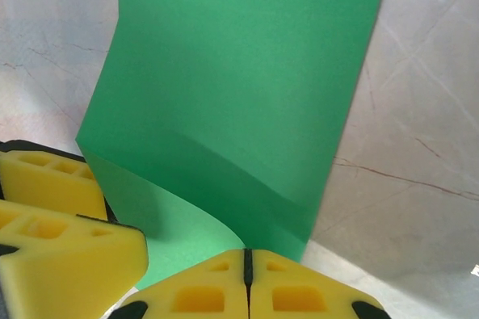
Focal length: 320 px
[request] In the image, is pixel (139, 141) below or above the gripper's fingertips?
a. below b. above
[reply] b
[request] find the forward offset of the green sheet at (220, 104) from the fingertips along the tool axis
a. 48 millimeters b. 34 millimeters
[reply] b
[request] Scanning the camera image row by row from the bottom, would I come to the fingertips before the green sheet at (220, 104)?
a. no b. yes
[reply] b
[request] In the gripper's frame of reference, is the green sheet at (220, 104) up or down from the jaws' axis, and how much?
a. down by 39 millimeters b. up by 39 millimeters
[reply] b
